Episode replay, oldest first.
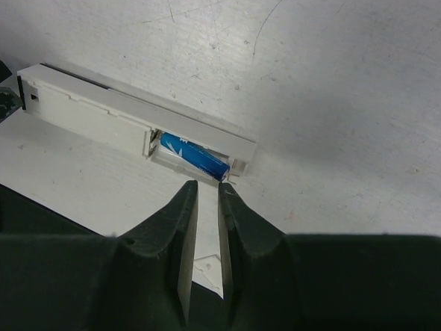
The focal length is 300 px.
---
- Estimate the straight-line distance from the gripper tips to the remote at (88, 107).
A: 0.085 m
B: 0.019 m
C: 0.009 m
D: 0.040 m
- A
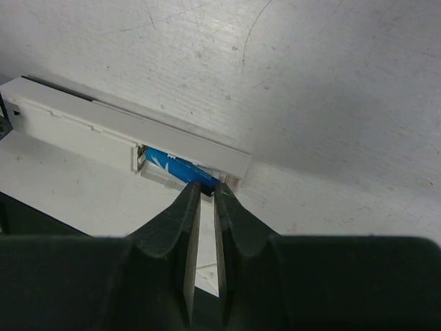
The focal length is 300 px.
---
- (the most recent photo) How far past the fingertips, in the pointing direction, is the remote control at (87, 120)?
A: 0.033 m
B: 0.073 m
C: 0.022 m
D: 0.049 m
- A
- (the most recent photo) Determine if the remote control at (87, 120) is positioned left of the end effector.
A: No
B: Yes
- B
